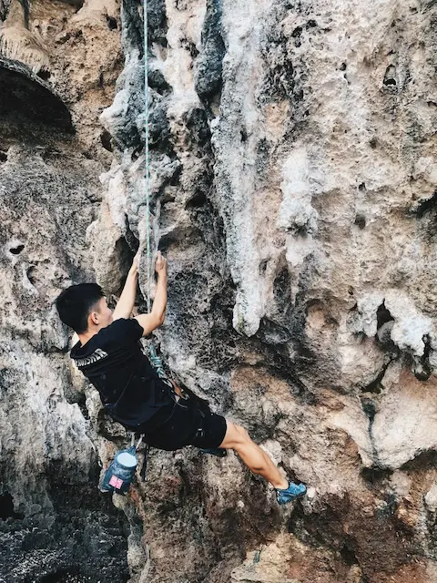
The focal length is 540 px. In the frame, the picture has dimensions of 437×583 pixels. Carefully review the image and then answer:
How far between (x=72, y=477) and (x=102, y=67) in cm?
446

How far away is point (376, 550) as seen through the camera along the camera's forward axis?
3.29m

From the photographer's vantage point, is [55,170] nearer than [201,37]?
No

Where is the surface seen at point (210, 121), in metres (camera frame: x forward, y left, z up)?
(3.29, 0.05, 1.03)

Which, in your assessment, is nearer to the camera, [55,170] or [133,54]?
[133,54]

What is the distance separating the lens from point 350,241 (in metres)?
2.94

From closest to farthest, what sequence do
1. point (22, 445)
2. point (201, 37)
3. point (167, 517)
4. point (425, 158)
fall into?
1. point (425, 158)
2. point (201, 37)
3. point (167, 517)
4. point (22, 445)

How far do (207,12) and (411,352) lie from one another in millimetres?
2295

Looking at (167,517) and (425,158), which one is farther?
(167,517)

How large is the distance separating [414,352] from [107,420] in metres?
2.56

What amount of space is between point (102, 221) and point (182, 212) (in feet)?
2.44

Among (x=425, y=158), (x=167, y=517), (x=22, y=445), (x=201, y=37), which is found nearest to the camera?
(x=425, y=158)

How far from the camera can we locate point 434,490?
121 inches

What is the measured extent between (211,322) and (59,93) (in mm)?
3714

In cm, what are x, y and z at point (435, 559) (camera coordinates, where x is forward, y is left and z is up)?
(311, -125, -154)

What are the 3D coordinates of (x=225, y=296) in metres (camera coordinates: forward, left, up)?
(3.60, -0.05, -0.03)

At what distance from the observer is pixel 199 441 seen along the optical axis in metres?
3.34

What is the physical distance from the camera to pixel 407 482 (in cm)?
319

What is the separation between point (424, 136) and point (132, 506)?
11.9 ft

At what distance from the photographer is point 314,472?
3.45 meters

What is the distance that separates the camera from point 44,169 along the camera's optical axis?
6.09 metres

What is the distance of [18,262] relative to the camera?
5625 mm

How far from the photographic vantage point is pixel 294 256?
3102mm
